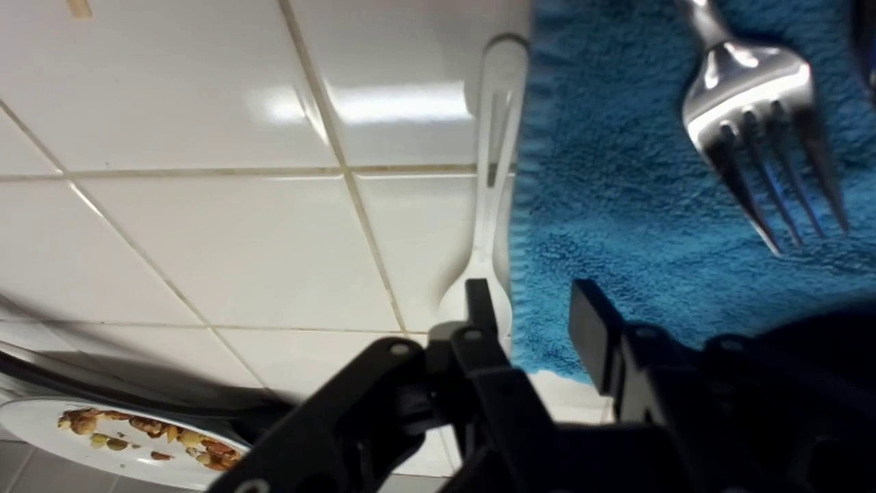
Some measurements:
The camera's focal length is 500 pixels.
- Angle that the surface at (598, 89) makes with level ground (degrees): 9
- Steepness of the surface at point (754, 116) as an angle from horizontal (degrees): 2
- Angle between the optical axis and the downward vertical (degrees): 52
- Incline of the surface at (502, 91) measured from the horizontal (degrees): 1
